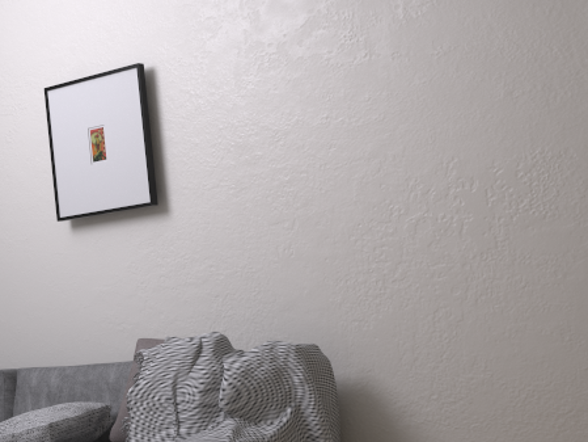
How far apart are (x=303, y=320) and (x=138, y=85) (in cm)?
120

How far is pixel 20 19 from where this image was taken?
17.3 feet

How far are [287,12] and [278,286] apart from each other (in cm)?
103

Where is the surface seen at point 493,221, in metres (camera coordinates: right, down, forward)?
(0.66, 0.00, 3.83)

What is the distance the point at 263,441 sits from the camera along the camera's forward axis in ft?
12.3

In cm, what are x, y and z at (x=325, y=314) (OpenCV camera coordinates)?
(12, 34, 427)

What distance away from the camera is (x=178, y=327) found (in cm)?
473

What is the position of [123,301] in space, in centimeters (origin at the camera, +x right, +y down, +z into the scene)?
(-71, 33, 492)

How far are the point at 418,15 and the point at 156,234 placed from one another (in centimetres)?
149

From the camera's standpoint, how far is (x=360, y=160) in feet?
13.6

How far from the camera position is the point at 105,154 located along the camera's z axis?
487 cm

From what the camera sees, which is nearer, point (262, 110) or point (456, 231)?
point (456, 231)

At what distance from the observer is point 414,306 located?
4.03 meters

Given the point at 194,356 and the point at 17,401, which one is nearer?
the point at 194,356

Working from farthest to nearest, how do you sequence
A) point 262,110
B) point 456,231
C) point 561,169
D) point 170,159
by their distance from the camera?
point 170,159, point 262,110, point 456,231, point 561,169

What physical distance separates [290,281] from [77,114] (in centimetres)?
127

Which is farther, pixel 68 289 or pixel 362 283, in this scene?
pixel 68 289

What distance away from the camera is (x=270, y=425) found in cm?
387

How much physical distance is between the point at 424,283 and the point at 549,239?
1.65ft

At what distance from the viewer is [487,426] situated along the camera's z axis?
12.7 feet

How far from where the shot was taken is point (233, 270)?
4541 millimetres

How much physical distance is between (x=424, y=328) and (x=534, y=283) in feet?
1.50

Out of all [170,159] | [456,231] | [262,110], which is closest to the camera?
[456,231]
